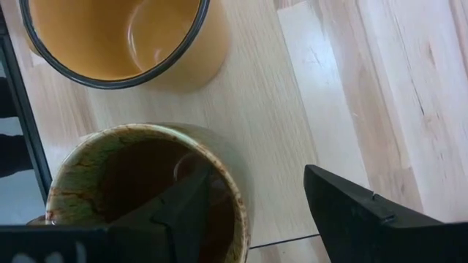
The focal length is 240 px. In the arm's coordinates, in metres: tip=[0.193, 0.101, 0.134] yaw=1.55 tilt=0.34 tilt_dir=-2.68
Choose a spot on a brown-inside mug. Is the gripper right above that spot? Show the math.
Brown-inside mug: at (114, 43)
Where the gripper would land: (265, 146)
Offset right in the picture ≈ -0.127 m
Offset up in the picture ≈ 0.088 m
Picture right, in the arm's axes = (cos(yaw), sin(yaw)) = (cos(1.55), sin(1.55)) = (0.021, 1.000)
Picture up, in the arm's axes = (-sin(yaw), cos(yaw)) = (-1.000, 0.021)
Move = offset right × picture right + offset up × picture up = -0.127 × (0.021, 1.000) + 0.088 × (-1.000, 0.021) = (-0.091, -0.125) m
New position = tip + move = (0.193, 0.101) + (-0.091, -0.125) = (0.102, -0.024) m
Distance to move = √((-0.091)² + (-0.125)²) = 0.155 m
Lined up (within 0.02 m)? 0.155 ≥ 0.02, so no
